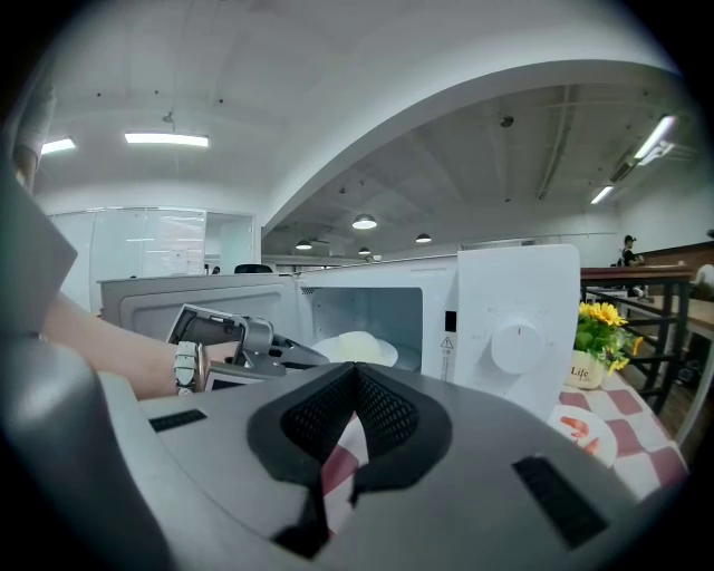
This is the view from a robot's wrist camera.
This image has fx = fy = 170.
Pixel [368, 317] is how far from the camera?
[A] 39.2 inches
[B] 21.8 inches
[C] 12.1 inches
[B] 21.8 inches
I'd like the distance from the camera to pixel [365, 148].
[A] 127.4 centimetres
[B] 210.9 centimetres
[A] 127.4 centimetres
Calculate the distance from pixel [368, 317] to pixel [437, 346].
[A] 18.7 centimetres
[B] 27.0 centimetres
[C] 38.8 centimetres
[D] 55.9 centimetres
[C] 38.8 centimetres
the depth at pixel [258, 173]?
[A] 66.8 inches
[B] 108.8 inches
[B] 108.8 inches
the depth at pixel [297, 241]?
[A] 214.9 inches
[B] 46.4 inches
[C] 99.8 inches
[A] 214.9 inches
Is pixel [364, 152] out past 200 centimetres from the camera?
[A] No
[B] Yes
[A] No
